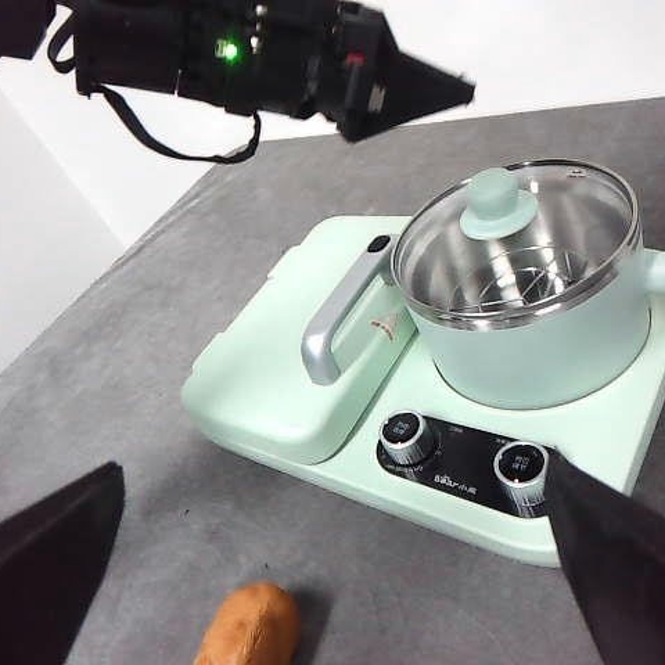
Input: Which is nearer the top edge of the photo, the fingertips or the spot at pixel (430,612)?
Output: the fingertips
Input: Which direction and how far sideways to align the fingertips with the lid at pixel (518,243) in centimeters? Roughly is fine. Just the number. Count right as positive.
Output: 12
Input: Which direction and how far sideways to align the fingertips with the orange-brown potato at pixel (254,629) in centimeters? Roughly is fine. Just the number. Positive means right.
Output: -5
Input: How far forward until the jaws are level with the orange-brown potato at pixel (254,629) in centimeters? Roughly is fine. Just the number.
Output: 19
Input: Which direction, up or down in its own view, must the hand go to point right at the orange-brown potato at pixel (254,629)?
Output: down
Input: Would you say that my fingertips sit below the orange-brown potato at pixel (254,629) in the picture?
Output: no
